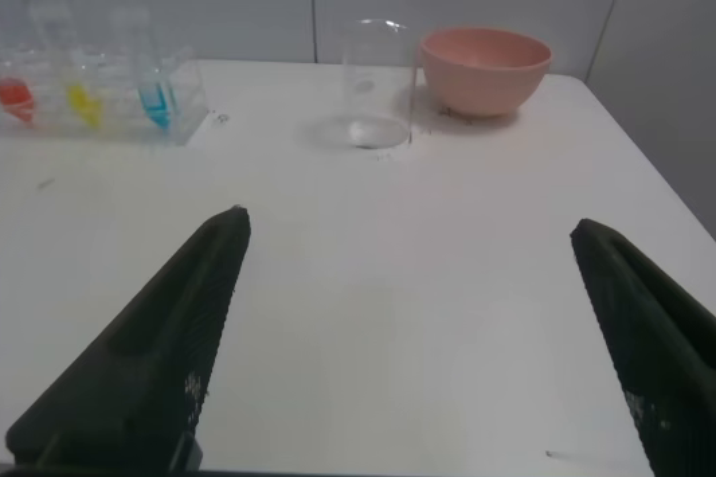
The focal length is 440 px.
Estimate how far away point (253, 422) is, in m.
0.233
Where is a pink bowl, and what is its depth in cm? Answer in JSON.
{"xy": [492, 54], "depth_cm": 55.1}
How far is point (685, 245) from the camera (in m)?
0.355
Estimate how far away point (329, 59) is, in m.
0.637
